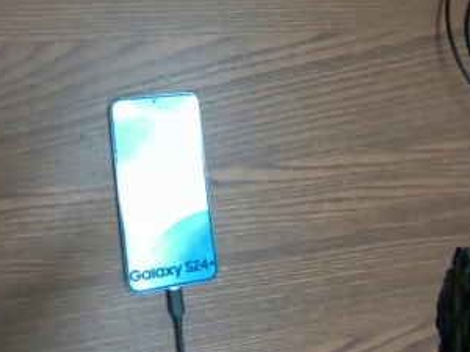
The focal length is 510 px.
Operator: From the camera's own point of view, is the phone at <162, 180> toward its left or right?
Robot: Left.
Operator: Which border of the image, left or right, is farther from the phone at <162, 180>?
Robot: Right.
